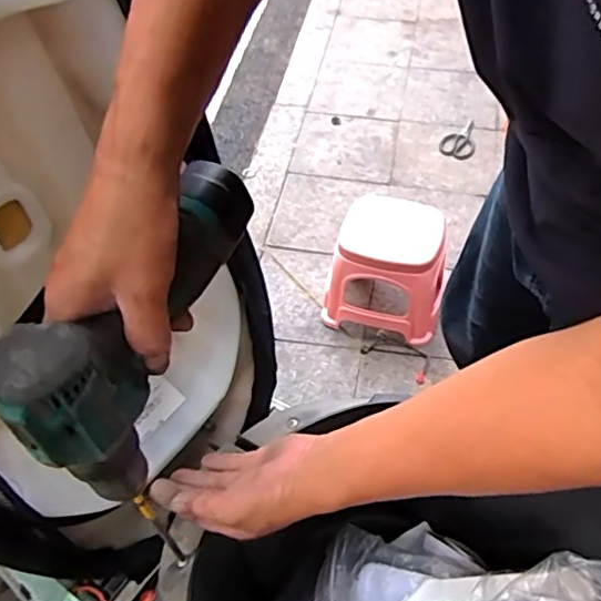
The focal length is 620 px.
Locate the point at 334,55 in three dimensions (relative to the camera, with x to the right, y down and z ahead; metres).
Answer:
(0.119, -0.840, 2.196)

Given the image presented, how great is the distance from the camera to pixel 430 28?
2.230 m

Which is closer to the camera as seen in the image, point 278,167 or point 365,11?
point 278,167

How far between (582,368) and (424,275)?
1.013 metres

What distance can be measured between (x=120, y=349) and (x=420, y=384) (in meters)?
1.028

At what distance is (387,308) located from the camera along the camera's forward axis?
1.445m

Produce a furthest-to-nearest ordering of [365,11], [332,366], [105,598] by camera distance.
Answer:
[365,11]
[332,366]
[105,598]

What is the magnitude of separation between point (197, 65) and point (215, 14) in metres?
0.028

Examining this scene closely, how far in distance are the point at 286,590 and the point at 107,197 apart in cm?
49.4

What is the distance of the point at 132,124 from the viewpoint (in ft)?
1.092

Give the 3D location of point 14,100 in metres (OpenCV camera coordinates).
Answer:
(-0.184, -0.129, 0.418)

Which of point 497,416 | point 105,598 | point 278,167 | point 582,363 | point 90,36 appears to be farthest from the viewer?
point 278,167

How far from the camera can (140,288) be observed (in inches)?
13.65

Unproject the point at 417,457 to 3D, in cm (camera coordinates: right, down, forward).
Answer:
(6.9, 9.2, 35.9)

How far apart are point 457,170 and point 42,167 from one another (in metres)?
1.498

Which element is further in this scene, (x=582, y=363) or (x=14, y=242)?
(x=14, y=242)

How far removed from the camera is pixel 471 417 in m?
0.338

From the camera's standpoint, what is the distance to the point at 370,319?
4.513 ft

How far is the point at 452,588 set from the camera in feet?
1.942

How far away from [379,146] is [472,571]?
56.47 inches

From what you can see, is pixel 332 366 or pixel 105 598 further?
pixel 332 366

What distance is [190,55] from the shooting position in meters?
0.341

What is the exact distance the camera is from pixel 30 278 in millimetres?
473
